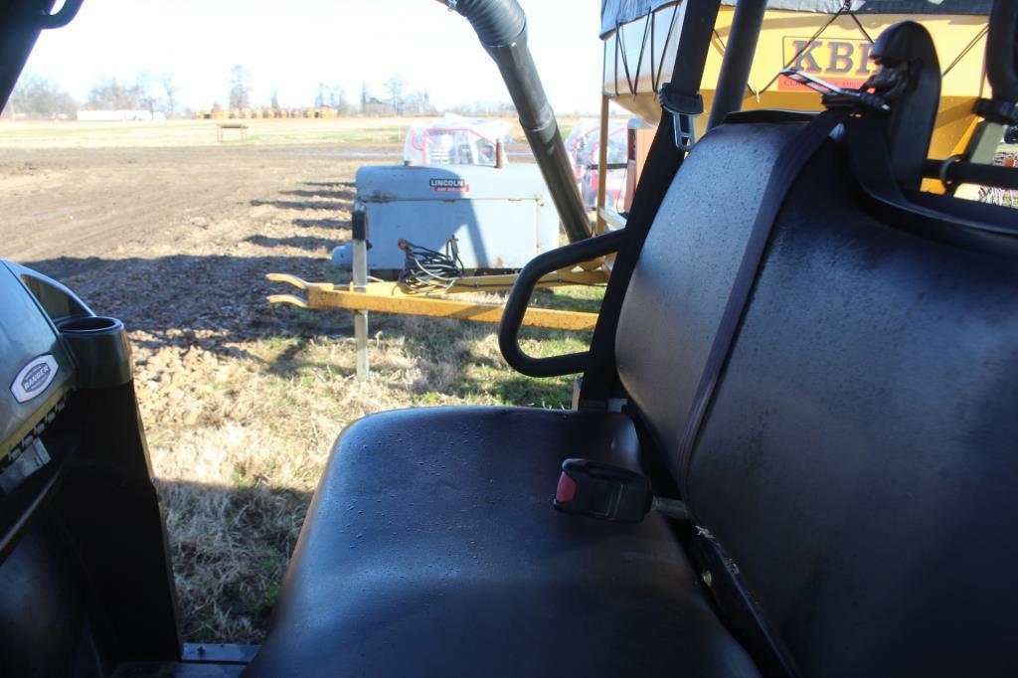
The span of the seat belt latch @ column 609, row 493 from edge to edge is 0.064 m.
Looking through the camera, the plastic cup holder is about 1.181 m away.
